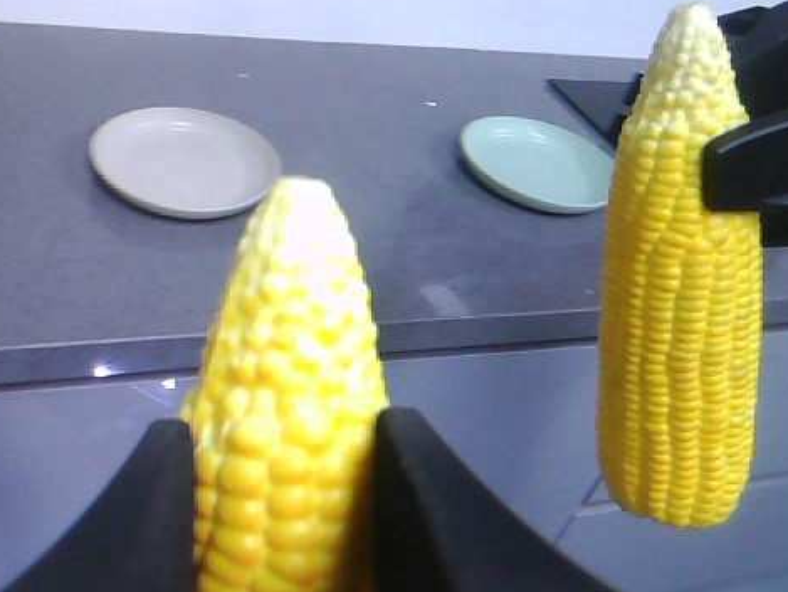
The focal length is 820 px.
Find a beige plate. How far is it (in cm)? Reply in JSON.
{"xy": [182, 160], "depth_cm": 85.9}
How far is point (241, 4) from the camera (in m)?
1.23
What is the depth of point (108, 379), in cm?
65.5
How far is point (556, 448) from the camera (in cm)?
101.0
